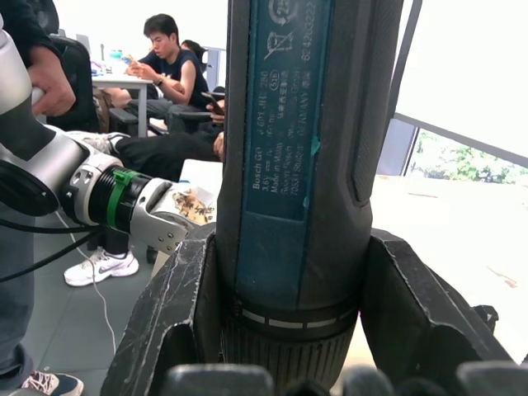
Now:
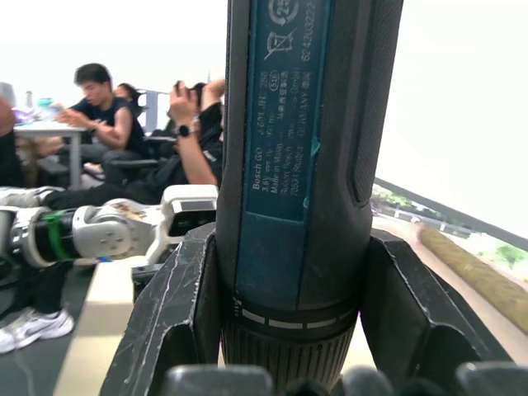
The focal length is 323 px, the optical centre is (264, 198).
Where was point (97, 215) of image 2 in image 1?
moved
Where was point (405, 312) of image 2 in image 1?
on the gripper
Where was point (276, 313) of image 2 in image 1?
on the gripper
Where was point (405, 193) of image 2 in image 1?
[508, 150]
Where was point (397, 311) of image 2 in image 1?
on the gripper
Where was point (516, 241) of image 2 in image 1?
out of view
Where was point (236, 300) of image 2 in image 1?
on the gripper
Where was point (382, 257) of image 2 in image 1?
on the gripper
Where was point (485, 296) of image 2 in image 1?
out of view
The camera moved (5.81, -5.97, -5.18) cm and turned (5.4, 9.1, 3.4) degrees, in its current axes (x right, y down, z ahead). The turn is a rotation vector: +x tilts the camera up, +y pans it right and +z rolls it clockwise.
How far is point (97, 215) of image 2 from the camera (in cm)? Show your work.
Match in image 1: it moved, so can't triangulate
Depth ≈ 33.7 cm
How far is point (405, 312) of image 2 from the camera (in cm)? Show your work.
Match in image 1: it moves with the camera, so can't triangulate
Depth ≈ 6.2 cm
